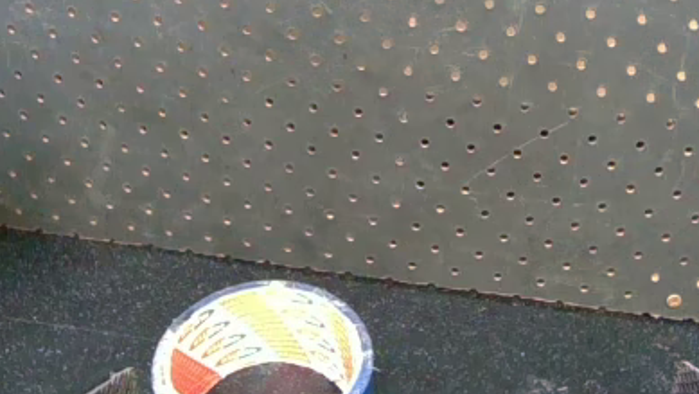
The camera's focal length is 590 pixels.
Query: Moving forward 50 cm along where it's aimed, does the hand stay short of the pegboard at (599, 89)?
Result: no
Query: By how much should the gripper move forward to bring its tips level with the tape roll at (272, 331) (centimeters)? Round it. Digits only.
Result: 15
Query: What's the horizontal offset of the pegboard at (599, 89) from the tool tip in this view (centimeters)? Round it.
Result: right: 10
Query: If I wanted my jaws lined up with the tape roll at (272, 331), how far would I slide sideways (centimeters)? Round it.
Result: left: 7
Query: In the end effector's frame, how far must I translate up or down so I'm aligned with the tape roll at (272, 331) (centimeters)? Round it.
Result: down: 13
